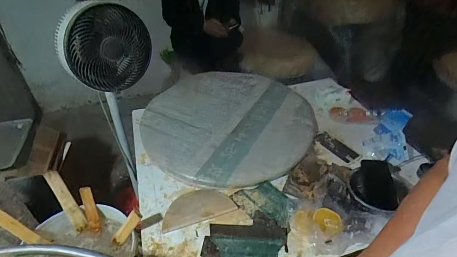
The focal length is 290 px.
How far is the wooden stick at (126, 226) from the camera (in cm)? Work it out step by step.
Opposite edges: (138, 210), (114, 243)
True size parallel to the image plane: about 10.6 cm
Apparent size = sqrt((138 - 114)^2 + (243 - 210)^2) = 41 px
Depth = focal length * true size / apparent size = 290 * 10.6 / 41 = 75.0 cm
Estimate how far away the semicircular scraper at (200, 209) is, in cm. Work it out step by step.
Opposite edges: (161, 227), (236, 204)
True size parallel to the image plane: about 22.6 cm
Apparent size = sqrt((236 - 161)^2 + (227 - 204)^2) = 78 px
Depth = focal length * true size / apparent size = 290 * 22.6 / 78 = 84.0 cm
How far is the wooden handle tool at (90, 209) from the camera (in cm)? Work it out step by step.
Opposite edges: (85, 186), (96, 231)
True size parallel to the image plane: about 13.2 cm
Apparent size = sqrt((96 - 85)^2 + (231 - 186)^2) = 46 px
Depth = focal length * true size / apparent size = 290 * 13.2 / 46 = 83.2 cm
